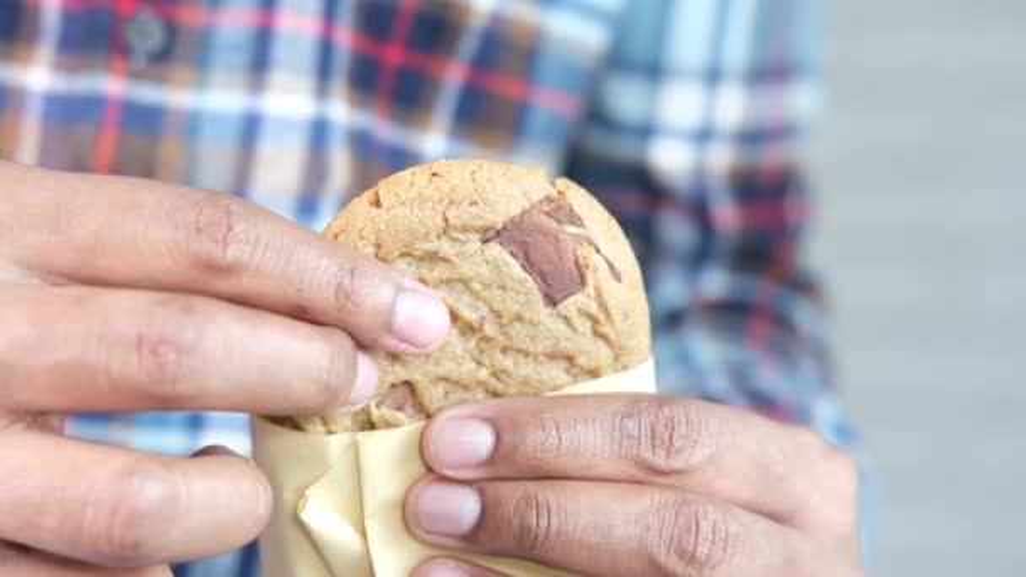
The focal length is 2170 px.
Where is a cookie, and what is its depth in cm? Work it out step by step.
Position in the image: (498, 285)
Opposite edges: (326, 231), (643, 289)
Size in pixels = sqrt((643 - 326)**2 + (289 - 231)**2) = 322 px
Actual size ~ 6.4 cm
Distance from the camera = focal length * actual size / size in pixels = 2170 * 6.4 / 322 = 43.1 cm
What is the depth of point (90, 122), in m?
0.58
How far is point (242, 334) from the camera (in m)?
0.40
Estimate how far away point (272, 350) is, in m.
0.41
